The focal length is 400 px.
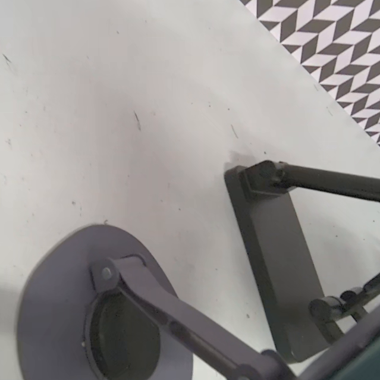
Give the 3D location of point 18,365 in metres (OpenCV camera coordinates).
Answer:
(-0.054, 0.053, 0.116)

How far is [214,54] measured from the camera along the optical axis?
339 millimetres

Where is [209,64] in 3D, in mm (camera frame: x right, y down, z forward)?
(12, -89, 325)

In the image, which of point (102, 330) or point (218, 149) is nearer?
point (102, 330)

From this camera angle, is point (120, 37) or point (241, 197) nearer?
point (120, 37)

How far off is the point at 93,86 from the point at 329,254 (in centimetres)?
25.3

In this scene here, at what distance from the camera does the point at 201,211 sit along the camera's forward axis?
0.784 ft

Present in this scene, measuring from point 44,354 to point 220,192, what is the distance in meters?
0.163

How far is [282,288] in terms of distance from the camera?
262mm

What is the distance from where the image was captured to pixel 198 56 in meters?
0.316

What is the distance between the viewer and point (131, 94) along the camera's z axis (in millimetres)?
228

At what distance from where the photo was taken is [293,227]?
0.314 meters

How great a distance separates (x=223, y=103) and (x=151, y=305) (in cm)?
21.4

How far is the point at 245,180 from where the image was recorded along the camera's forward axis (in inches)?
10.92

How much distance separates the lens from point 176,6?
31.5 centimetres

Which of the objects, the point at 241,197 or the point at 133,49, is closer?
the point at 133,49

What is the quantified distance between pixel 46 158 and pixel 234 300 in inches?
5.08
